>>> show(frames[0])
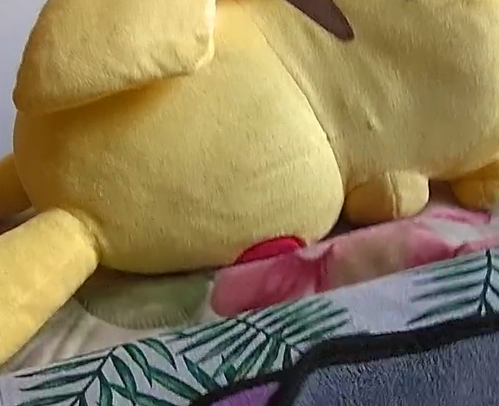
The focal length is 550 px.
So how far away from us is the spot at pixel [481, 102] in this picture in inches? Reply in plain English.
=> I'd say 13.4 inches.
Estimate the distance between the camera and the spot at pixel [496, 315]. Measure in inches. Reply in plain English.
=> 8.3 inches or so.
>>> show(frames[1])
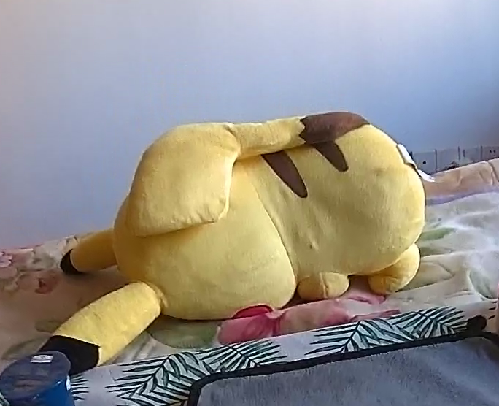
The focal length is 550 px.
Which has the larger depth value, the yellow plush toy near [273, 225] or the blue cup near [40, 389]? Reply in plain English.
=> The yellow plush toy is the more distant one.
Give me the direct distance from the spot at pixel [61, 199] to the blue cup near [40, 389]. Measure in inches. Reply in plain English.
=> My estimate is 51.6 inches.
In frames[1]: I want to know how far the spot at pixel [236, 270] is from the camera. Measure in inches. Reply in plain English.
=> Roughly 23.3 inches from the viewpoint.
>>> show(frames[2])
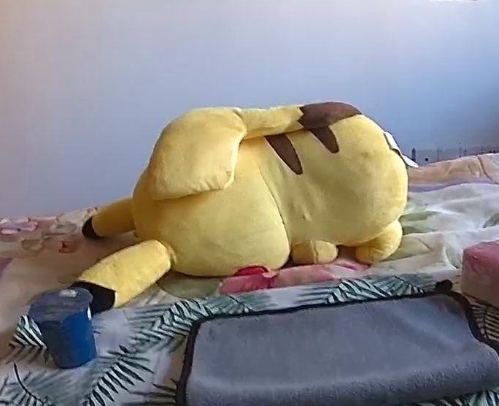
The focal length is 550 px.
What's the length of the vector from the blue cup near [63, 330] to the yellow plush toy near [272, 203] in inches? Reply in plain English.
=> Looks like 12.7 inches.
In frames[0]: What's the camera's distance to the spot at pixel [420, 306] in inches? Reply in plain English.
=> Looks like 9.2 inches.
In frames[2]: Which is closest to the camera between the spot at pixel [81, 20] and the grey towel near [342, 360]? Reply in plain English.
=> The grey towel near [342, 360] sits closer.
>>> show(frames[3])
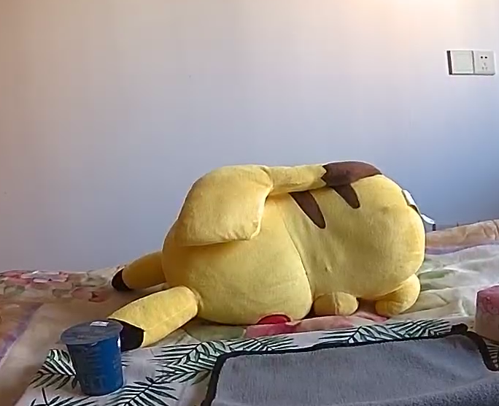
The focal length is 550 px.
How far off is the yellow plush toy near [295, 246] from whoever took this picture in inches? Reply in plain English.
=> Looks like 29.2 inches.
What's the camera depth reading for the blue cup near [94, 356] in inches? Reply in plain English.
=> The camera is 20.5 inches from the blue cup near [94, 356].
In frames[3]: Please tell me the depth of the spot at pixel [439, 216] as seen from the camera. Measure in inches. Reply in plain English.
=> It's roughly 69.1 inches from the lens.
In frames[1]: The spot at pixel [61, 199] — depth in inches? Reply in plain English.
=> 64.1 inches.
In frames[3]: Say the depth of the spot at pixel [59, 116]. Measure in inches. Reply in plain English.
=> The camera is 67.8 inches from the spot at pixel [59, 116].
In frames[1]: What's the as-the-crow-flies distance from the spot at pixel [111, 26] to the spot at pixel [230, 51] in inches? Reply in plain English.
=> Somewhere around 13.8 inches.
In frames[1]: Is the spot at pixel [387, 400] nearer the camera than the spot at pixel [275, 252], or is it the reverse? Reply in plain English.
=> The spot at pixel [387, 400] is in front.
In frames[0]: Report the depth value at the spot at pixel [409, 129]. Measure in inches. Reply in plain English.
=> About 13.4 inches.
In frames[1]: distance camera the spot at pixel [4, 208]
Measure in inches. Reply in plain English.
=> Maybe 63.8 inches.
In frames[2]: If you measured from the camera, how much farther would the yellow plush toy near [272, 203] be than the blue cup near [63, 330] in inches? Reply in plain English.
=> Estimated 8.4 inches.
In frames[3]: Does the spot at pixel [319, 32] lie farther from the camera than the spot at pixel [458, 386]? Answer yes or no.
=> Yes.
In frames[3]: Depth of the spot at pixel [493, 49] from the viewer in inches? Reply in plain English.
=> The depth is 65.4 inches.
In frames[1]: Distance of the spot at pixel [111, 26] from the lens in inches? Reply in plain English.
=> It's about 58.2 inches away.
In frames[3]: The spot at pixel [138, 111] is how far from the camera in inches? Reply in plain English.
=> It's about 67.6 inches away.
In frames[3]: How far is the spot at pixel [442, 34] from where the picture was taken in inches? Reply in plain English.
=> Maybe 65.4 inches.
